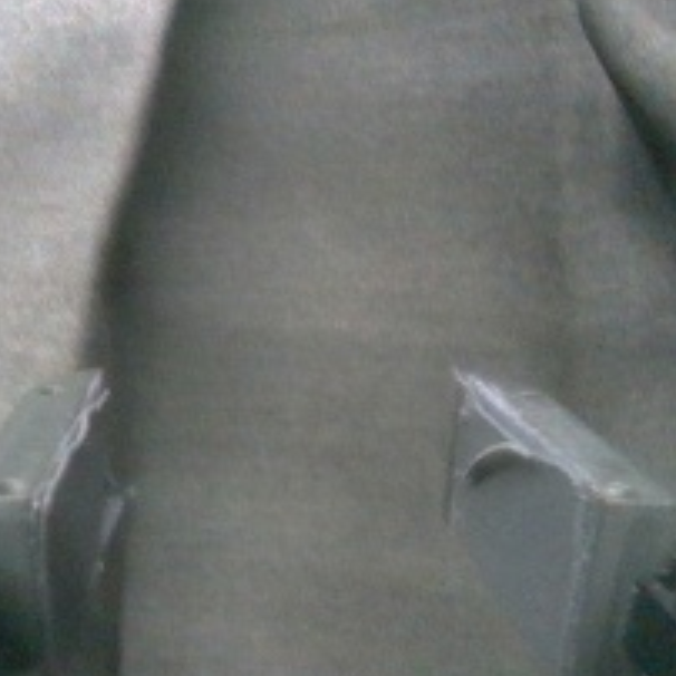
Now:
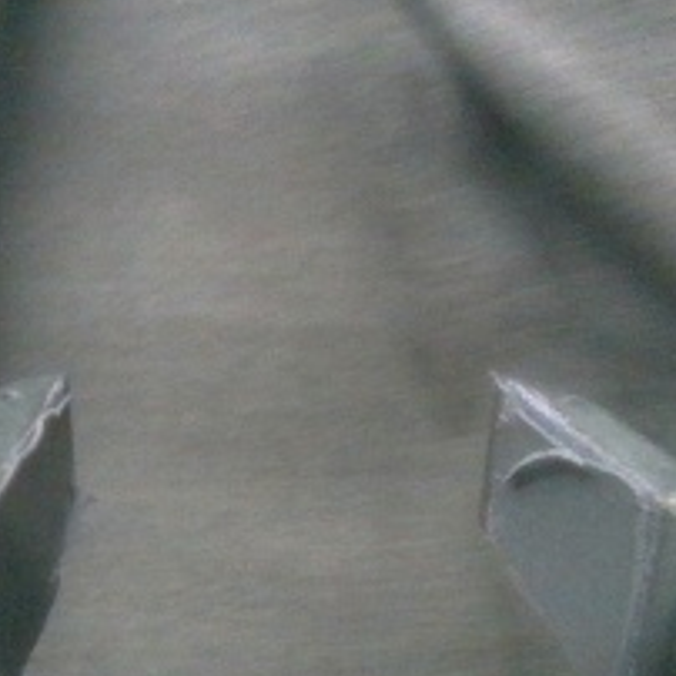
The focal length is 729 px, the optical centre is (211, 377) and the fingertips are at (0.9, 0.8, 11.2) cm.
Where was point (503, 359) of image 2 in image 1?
[645, 385]
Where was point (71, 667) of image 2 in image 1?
[200, 672]
